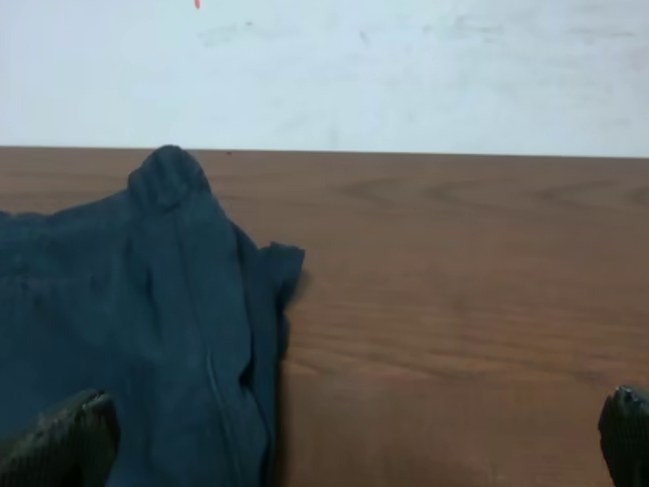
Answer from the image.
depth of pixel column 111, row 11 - 55.8 centimetres
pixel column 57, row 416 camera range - 8.2 centimetres
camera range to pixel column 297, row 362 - 33.2 centimetres
